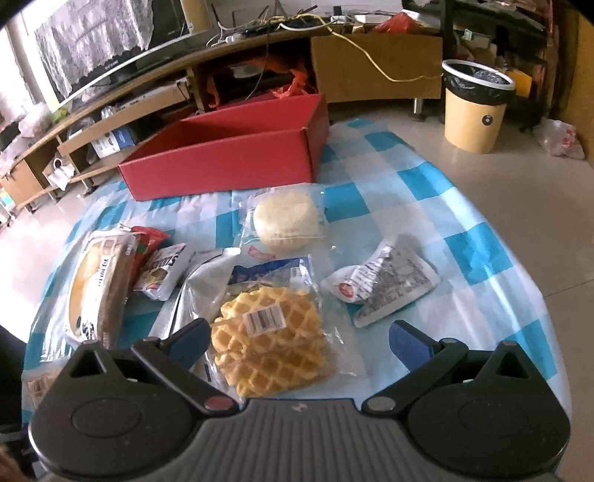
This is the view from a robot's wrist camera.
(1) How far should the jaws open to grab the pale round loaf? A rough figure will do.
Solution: Around 2 in
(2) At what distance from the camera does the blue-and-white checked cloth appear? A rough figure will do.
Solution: Around 12 in
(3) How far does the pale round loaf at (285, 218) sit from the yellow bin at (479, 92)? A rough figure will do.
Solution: Around 30 in
